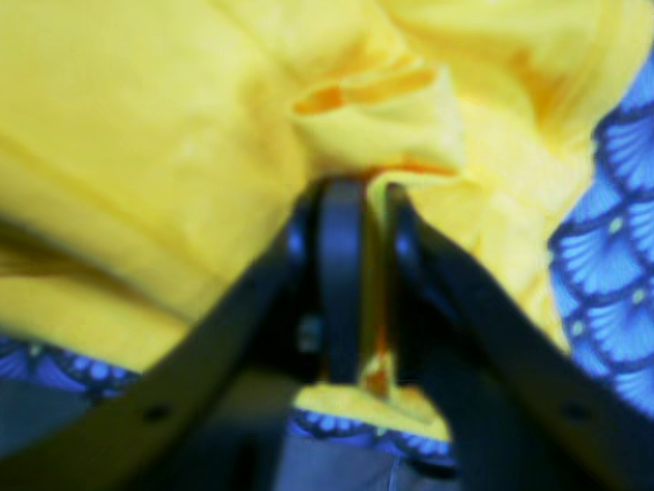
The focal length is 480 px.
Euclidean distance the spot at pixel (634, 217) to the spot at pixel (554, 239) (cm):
2.9
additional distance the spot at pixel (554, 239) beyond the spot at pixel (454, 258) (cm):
6.7
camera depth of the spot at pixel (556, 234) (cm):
15.7
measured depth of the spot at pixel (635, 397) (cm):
17.1
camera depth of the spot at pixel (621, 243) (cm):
15.9
